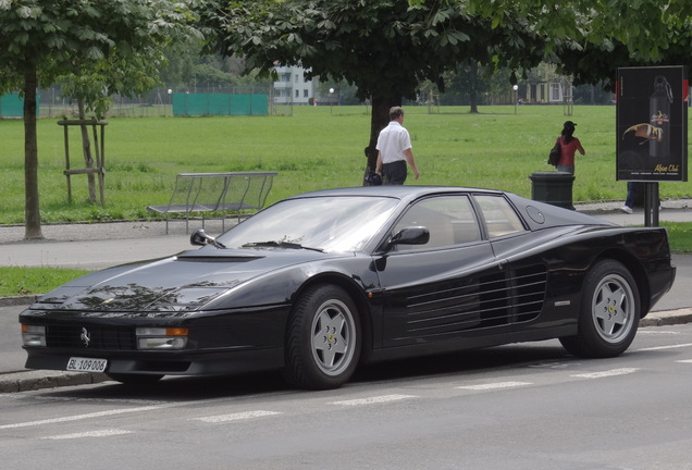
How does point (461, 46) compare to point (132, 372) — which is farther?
point (461, 46)

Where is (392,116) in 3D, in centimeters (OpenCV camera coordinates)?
(61, -156, 1978)

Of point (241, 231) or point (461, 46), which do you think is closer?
point (241, 231)

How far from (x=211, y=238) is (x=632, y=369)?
3.19 metres

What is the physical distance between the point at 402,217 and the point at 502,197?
113 centimetres

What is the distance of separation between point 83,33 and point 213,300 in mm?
11212

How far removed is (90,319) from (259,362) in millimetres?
1108

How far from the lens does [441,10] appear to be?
23.1m

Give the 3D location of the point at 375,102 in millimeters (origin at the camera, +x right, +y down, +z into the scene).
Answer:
(512, -2260, 25547)

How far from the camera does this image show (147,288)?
31.4 ft

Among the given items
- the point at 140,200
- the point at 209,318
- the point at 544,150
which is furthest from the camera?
the point at 544,150

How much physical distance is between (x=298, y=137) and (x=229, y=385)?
66.2m

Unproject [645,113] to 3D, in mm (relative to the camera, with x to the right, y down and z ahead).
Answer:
(3762, -1523, 18750)

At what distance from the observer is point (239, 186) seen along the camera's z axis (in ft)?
80.7

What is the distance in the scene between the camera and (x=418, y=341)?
33.4ft

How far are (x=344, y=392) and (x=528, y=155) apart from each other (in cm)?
4595

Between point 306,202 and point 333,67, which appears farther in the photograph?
point 333,67

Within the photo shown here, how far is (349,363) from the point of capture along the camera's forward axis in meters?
9.77

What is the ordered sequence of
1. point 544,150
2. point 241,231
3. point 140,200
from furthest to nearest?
1. point 544,150
2. point 140,200
3. point 241,231

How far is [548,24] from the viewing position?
58.6 ft

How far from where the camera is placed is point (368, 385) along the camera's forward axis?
10.0 meters

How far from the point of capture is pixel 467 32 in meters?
23.5

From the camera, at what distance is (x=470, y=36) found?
23562 millimetres
